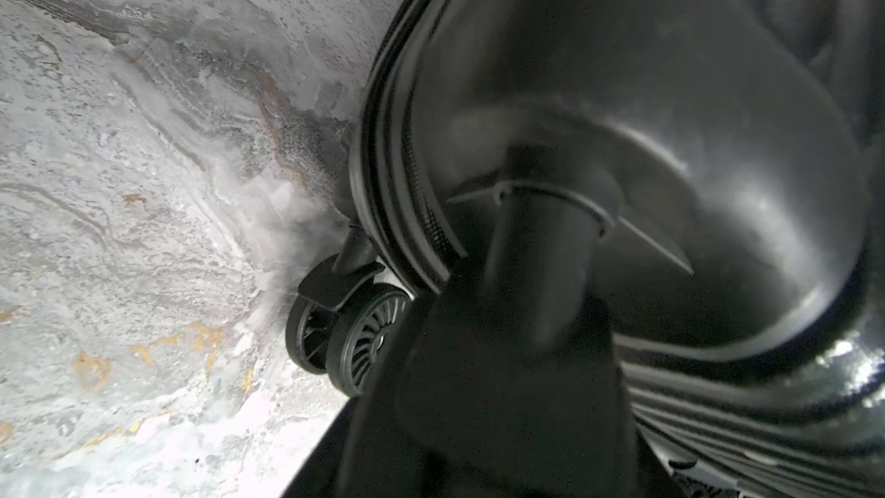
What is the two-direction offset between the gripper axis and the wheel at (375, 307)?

Left by 5.9 centimetres / down by 6.1 centimetres

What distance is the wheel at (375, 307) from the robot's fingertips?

Roughly 13.7 centimetres

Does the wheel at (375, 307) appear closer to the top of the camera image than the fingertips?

Yes

